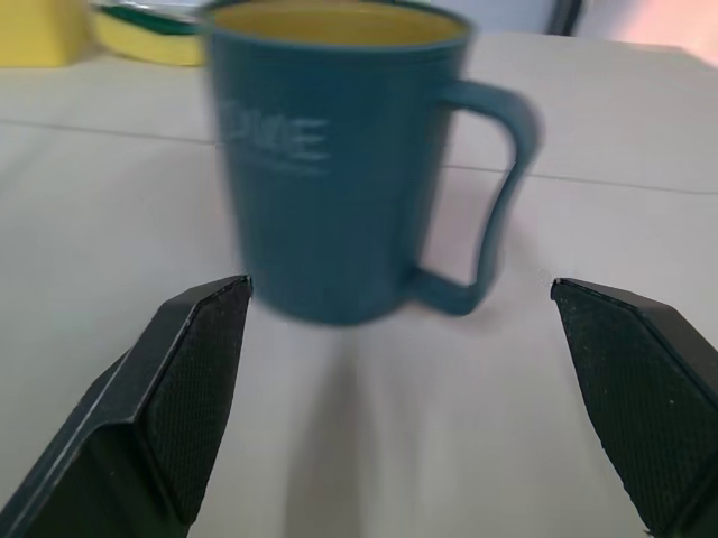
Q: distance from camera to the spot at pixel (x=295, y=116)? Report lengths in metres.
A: Approximately 0.109 m.
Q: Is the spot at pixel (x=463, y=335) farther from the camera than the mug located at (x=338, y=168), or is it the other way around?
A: The spot at pixel (x=463, y=335) is further away.
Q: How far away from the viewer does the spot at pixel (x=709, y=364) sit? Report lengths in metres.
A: It's roughly 0.062 m from the lens.
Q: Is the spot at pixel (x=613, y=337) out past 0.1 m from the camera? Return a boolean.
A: False
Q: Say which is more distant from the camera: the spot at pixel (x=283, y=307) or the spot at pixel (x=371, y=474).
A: The spot at pixel (x=283, y=307) sits farther back.
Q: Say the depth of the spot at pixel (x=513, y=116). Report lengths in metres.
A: The camera is 0.121 m from the spot at pixel (x=513, y=116).
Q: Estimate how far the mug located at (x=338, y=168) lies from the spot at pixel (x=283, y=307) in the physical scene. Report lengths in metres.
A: 0.063 m or so.
